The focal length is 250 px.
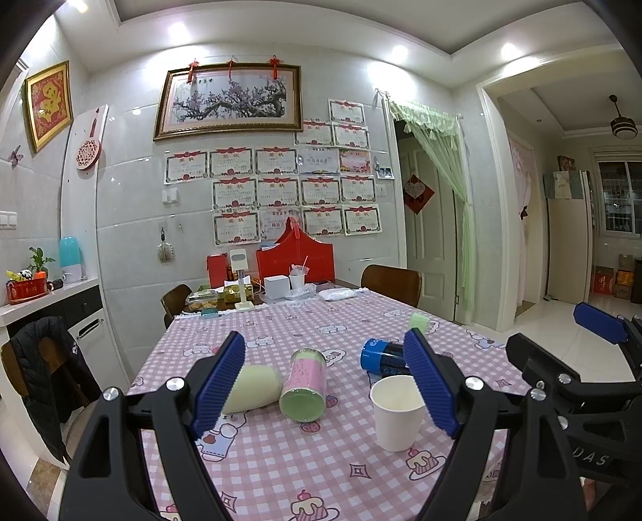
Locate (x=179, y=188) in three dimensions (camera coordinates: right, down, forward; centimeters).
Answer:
(-85.6, -47.3, 124.7)

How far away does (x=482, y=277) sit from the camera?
207.4 centimetres

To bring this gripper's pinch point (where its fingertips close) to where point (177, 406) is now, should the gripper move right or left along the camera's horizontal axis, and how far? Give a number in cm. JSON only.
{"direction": "left", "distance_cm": 4.8}

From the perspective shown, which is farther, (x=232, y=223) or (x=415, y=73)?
(x=415, y=73)

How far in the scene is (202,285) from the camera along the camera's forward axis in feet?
4.45

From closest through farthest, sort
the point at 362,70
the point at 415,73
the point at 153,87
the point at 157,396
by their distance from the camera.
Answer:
the point at 157,396, the point at 153,87, the point at 362,70, the point at 415,73

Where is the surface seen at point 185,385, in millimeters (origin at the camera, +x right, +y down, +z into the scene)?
(-48, 41, 70)

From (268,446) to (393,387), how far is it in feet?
0.63

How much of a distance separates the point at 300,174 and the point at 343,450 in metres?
1.50

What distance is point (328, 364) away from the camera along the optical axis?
503mm

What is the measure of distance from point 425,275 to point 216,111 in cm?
245.3

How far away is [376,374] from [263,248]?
1.03 metres

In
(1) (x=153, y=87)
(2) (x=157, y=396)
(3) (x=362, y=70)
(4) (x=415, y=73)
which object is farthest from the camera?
(4) (x=415, y=73)

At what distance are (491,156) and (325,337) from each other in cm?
227.0

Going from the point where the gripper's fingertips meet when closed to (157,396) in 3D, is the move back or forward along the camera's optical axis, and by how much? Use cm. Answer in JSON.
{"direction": "back", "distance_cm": 6.8}

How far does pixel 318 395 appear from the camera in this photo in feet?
1.03

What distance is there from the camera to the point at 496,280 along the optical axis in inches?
76.02

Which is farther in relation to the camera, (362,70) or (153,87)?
(362,70)

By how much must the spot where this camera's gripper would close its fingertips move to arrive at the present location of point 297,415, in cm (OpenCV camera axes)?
(-3.8, 18.4, 18.7)

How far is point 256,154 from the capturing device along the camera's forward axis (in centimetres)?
138.3

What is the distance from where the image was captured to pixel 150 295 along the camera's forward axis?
1243 millimetres

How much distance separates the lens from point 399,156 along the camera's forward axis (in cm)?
247.9

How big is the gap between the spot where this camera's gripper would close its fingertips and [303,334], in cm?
56.9

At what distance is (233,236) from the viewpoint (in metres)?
1.40

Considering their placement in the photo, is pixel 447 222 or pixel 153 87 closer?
pixel 153 87

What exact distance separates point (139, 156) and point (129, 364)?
1.37m

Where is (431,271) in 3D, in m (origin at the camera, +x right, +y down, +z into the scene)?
(1.160, 0.041, 2.461)
